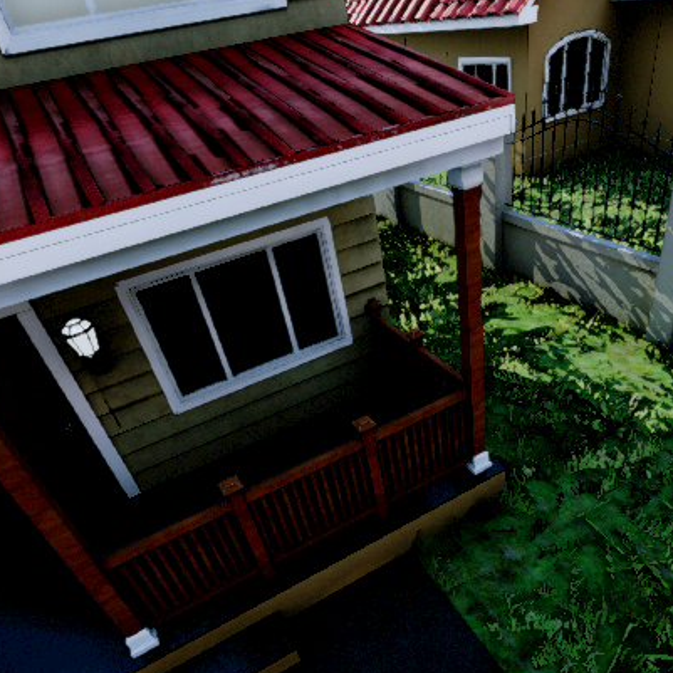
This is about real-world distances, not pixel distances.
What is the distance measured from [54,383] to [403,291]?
19.0 ft

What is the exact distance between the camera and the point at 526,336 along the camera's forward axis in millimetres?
7423

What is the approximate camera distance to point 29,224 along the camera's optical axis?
256cm

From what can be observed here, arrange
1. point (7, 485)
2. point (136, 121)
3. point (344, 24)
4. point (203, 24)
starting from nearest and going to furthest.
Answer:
point (7, 485) < point (136, 121) < point (203, 24) < point (344, 24)

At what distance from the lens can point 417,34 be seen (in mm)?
15814

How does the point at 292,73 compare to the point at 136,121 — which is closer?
the point at 136,121

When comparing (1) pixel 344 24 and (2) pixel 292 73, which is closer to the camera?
(2) pixel 292 73

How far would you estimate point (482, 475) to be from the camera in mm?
4820

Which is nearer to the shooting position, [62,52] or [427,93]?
[427,93]

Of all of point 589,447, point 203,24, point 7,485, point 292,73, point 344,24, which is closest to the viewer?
point 7,485

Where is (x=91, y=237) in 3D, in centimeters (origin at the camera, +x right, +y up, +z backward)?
(-111, 43, -266)

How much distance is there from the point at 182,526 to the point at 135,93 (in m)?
2.86

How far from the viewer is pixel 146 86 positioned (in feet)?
12.9

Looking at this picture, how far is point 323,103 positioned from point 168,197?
1231mm

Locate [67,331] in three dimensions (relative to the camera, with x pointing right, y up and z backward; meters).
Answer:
(-2.08, 0.00, -4.45)

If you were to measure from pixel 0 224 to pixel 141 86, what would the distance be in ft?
5.72

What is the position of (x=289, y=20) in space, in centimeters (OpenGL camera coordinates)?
(-33, 240, -463)

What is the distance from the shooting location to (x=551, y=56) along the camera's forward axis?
501 inches

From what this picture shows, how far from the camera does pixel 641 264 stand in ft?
21.9

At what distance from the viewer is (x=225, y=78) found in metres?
3.96

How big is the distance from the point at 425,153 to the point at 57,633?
4.53 meters

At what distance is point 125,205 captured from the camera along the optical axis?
268cm

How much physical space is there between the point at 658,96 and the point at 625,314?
851 cm
